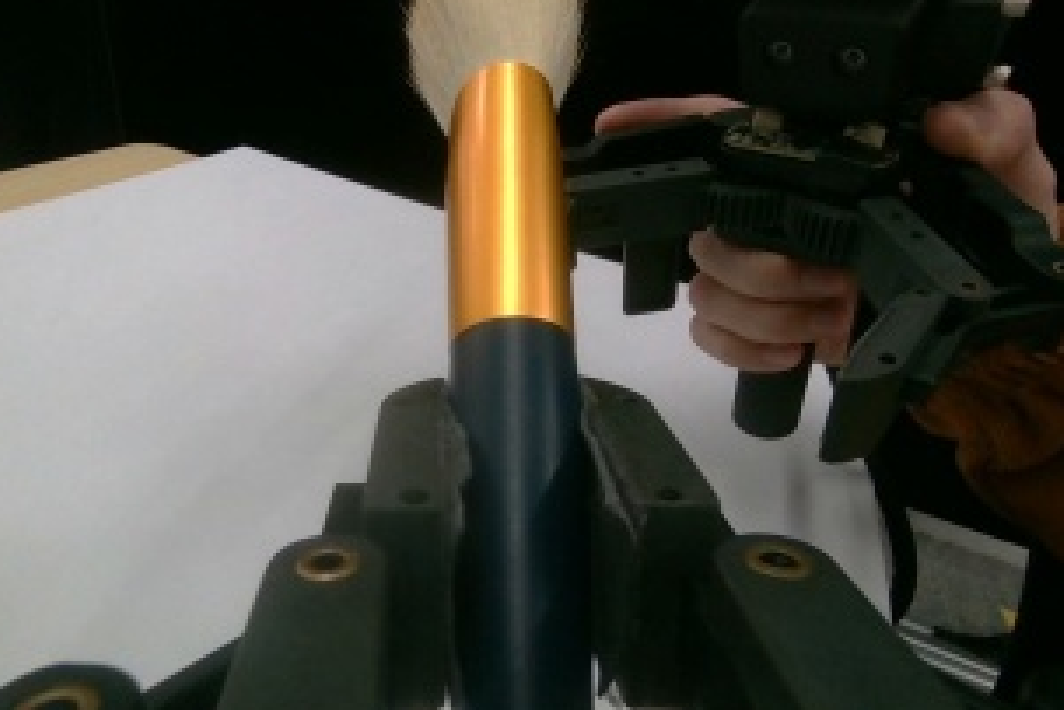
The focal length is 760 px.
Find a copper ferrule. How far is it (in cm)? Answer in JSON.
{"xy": [512, 257], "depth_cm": 9.0}
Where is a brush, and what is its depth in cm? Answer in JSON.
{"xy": [491, 22], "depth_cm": 10.8}
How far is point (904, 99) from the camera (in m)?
0.208
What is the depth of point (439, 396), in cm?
9.3
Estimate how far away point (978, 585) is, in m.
1.479
